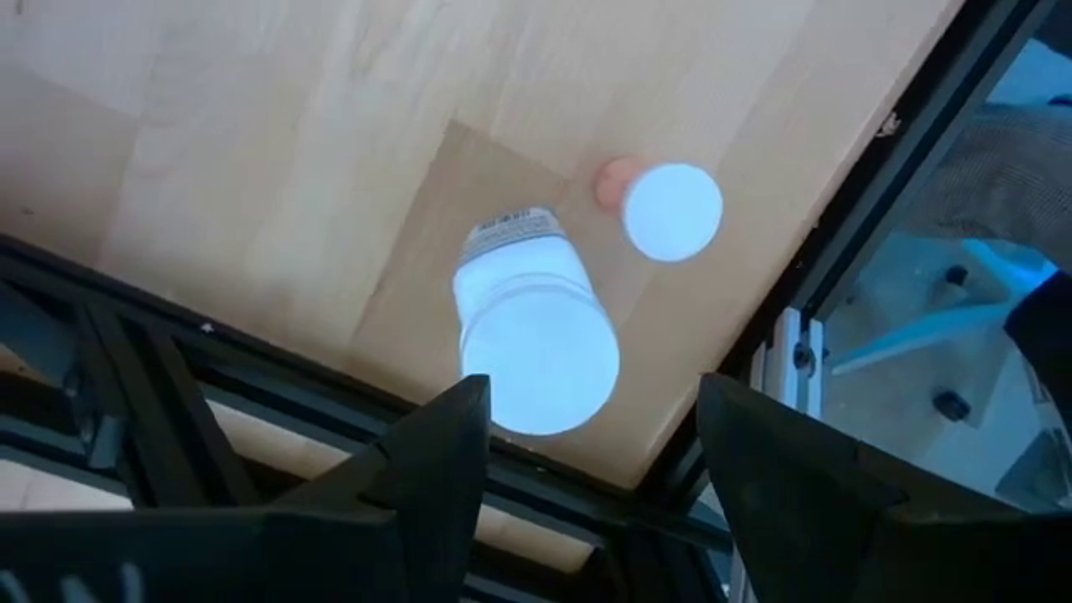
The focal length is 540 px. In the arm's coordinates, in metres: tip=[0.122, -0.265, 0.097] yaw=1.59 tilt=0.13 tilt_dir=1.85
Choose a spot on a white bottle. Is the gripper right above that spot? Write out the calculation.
White bottle: at (538, 329)
Going straight down, the gripper lands at: (571, 356)
Error right in the picture ≈ -0.008 m
Error up in the picture ≈ 0.007 m
Picture right, in the arm's axes = (cos(yaw), sin(yaw)) = (cos(1.59), sin(1.59)) = (-0.019, 1.000)
Picture up, in the arm's axes = (-sin(yaw), cos(yaw)) = (-1.000, -0.019)
Move = error right · picture right + error up · picture up = -0.008 · (-0.019, 1.000) + 0.007 · (-1.000, -0.019) = (-0.007, -0.008) m
New position = tip + move = (0.122, -0.265) + (-0.007, -0.008) = (0.115, -0.273) m
Length of the move = √((-0.007)² + (-0.008)²) = 0.011 m
Lined up (within 0.02 m)? 0.011 < 0.02, so yes
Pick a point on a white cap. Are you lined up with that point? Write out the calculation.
White cap: at (672, 206)
Going straight down, the gripper lands at: (571, 356)
Error right in the picture ≈ 0.030 m
Error up in the picture ≈ 0.032 m
Picture right, in the arm's axes = (cos(yaw), sin(yaw)) = (cos(1.59), sin(1.59)) = (-0.019, 1.000)
Picture up, in the arm's axes = (-sin(yaw), cos(yaw)) = (-1.000, -0.019)
Move = error right · picture right + error up · picture up = 0.030 · (-0.019, 1.000) + 0.032 · (-1.000, -0.019) = (-0.033, 0.029) m
New position = tip + move = (0.122, -0.265) + (-0.033, 0.029) = (0.089, -0.236) m
Length of the move = √((-0.033)² + 0.029²) = 0.044 m
Lined up (within 0.02 m)? 0.044 ≥ 0.02, so no
